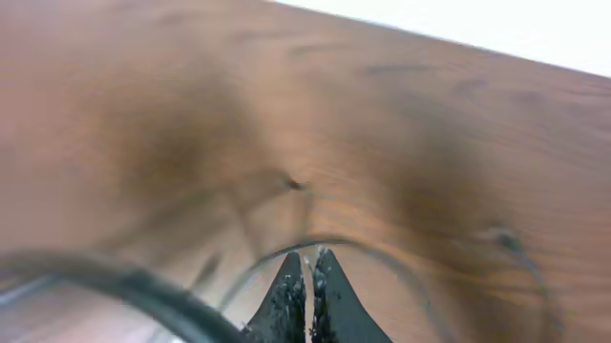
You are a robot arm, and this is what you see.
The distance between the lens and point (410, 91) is 16.9 in.
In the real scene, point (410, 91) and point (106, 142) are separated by 16.1 in, point to point.
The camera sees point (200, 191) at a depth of 14.6 in.
